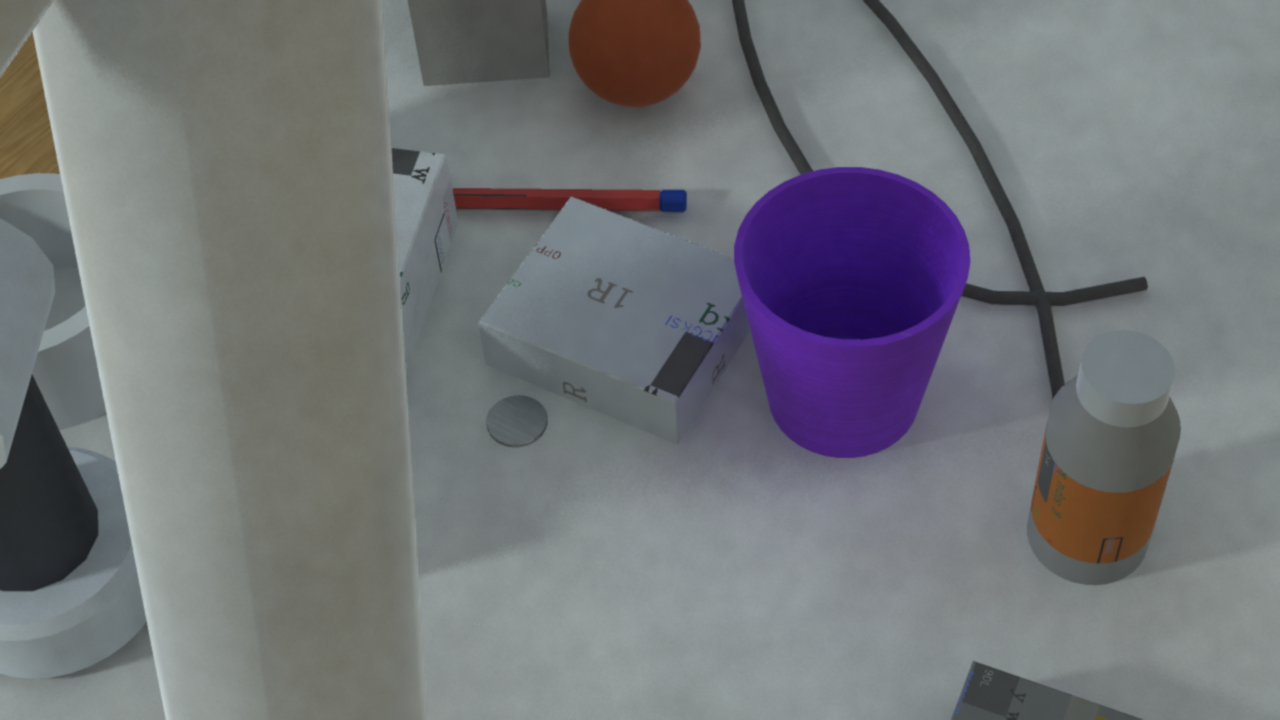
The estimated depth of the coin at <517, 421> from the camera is 76.8 cm.
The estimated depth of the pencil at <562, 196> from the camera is 82.8 cm.
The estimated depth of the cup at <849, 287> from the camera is 76.5 cm.
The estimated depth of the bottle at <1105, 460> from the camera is 65.7 cm.
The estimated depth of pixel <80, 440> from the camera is 77.5 cm.
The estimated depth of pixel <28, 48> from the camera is 189.9 cm.
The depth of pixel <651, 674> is 70.2 cm.
